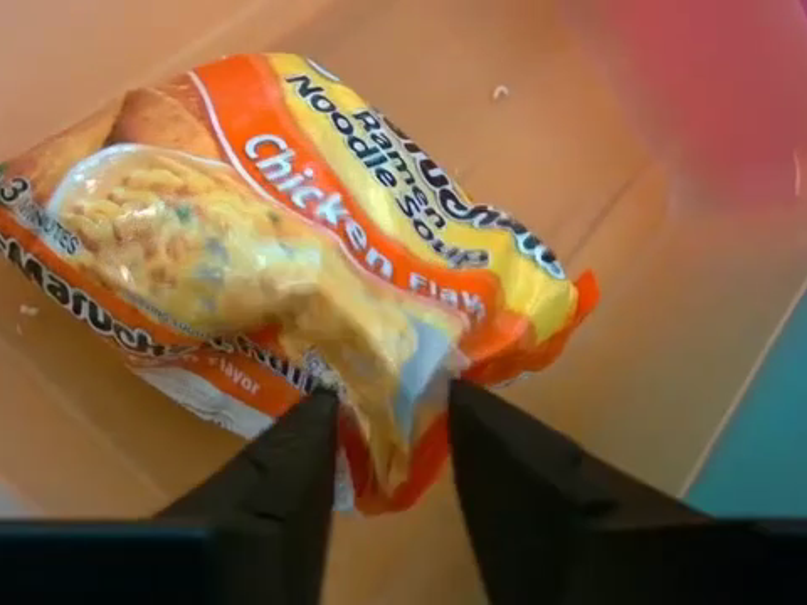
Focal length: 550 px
Prompt: How much lateral travel brings the tool tip in line with the orange-and-yellow chicken ramen noodle packet @ (290, 252) in centimeters?
Response: I'd say 2.0 centimeters to the left.

Prompt: How far do the fingertips need to slide left or right to match up with the orange tray @ (2, 101) in centimeters?
Response: Around 10.3 centimeters to the left.

Prompt: Along the approach axis, how far is the orange tray @ (2, 101) ahead of the jaws in centimeters?
Response: Something like 6.0 centimeters.

